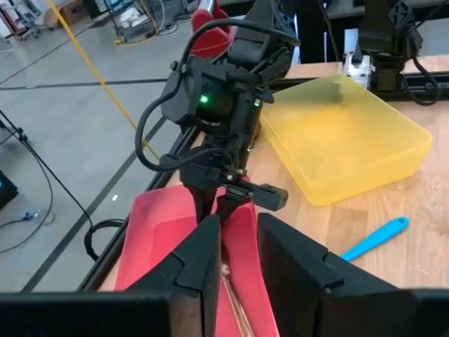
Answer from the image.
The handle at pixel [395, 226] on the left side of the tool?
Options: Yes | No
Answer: No
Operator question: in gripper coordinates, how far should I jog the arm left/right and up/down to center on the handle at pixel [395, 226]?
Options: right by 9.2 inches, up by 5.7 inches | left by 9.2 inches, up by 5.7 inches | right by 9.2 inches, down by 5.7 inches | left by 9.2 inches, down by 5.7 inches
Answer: right by 9.2 inches, down by 5.7 inches
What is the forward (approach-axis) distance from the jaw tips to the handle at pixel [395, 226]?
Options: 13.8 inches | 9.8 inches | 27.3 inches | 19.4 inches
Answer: 9.8 inches
